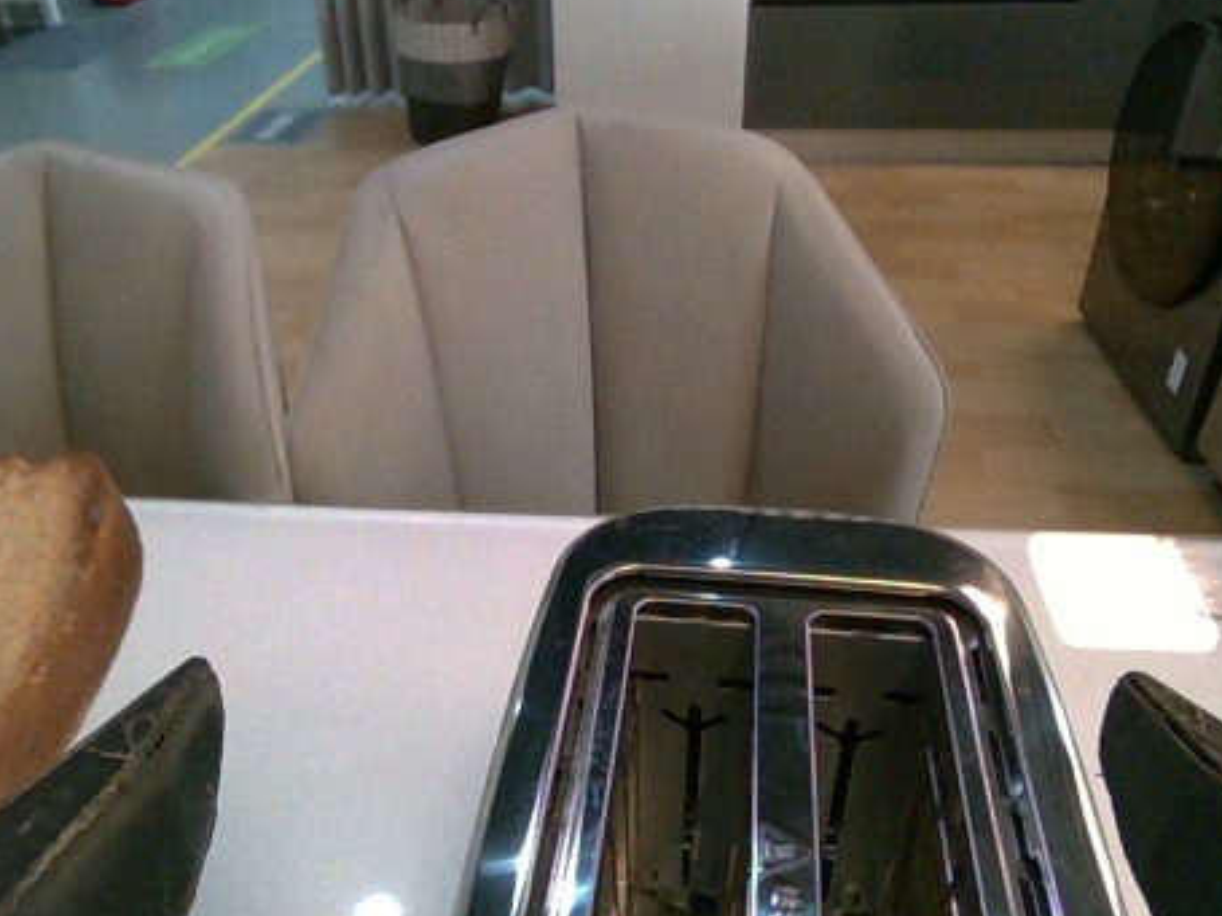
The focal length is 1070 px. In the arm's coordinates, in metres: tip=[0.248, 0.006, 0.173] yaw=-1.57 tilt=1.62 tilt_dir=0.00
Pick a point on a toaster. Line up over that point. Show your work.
Toaster: pixel (785, 839)
Going straight down, the gripper lands: below the image
Gap right in the image ≈ 0.040 m
Gap up in the image ≈ 0.112 m
Image right, in the arm's axes = (cos(yaw), sin(yaw)) = (cos(-1.57), sin(-1.57)) = (0.001, -1.000)
Image up, in the arm's axes = (-sin(yaw), cos(yaw)) = (1.000, 0.001)
Move = gap right · image right + gap up · image up = 0.040 · (0.001, -1.000) + 0.112 · (1.000, 0.001) = (0.112, -0.040) m
Target = tip + move = (0.248, 0.006) + (0.112, -0.040) = (0.360, -0.034) m
Distance to move = √(0.112² + (-0.040)²) = 0.119 m
Already lined up (within 0.02 m)? 0.119 ≥ 0.02, so no
